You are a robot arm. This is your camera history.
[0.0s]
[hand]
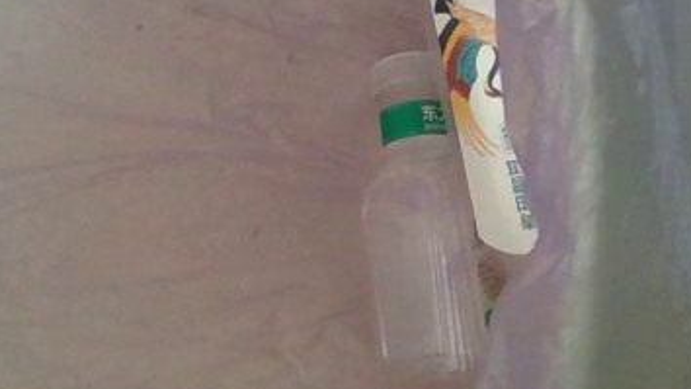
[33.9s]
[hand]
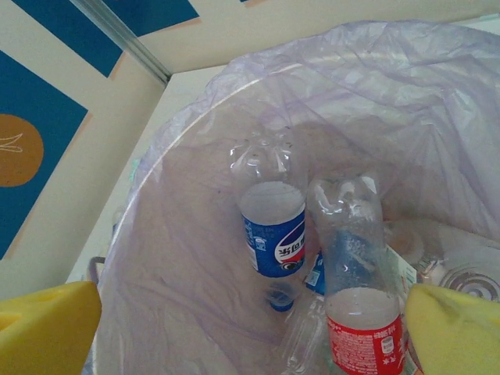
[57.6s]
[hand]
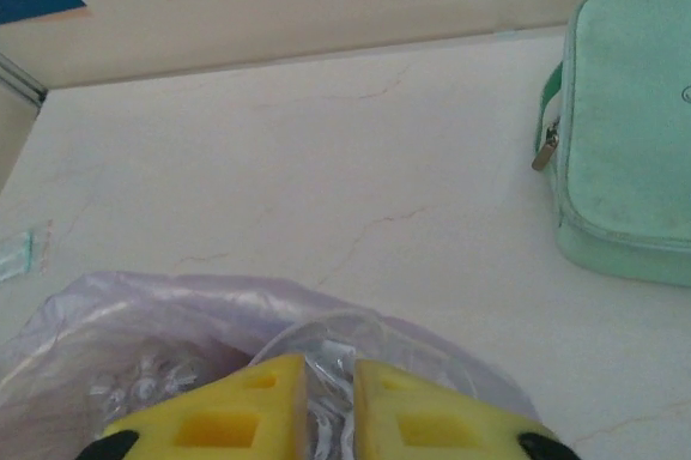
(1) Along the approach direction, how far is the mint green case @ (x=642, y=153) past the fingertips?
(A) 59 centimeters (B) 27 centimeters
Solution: (B)
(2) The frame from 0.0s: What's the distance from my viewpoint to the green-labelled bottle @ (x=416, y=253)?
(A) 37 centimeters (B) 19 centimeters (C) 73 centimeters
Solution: (A)
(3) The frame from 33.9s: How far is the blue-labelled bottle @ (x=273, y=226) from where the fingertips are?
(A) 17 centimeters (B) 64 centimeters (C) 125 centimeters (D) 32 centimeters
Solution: (A)
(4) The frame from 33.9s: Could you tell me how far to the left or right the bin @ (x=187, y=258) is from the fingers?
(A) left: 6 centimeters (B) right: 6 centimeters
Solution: (A)
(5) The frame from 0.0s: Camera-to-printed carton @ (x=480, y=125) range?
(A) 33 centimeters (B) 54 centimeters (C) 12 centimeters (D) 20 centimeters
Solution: (A)
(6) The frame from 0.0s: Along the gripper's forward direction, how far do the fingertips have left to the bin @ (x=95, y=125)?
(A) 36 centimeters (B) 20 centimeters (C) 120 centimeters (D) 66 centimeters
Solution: (B)
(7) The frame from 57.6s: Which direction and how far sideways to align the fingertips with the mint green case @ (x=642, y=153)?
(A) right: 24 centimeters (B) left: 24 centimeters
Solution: (A)
